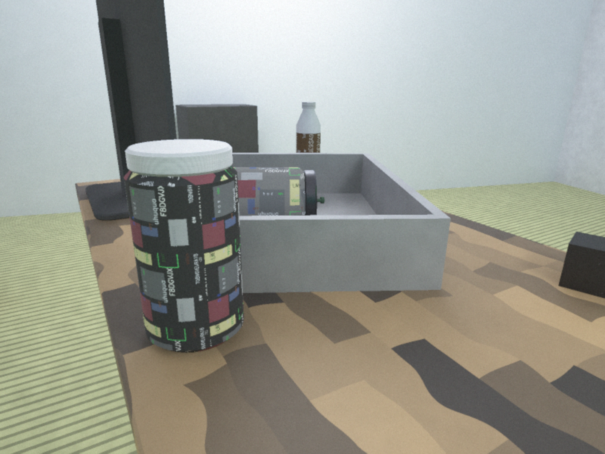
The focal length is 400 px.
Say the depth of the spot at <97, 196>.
About 68.5 cm
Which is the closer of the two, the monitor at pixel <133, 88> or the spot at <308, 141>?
The monitor at pixel <133, 88>
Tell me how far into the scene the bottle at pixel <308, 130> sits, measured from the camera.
About 85.9 cm
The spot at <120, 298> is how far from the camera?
About 38.2 cm
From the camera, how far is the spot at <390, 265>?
About 39.2 cm
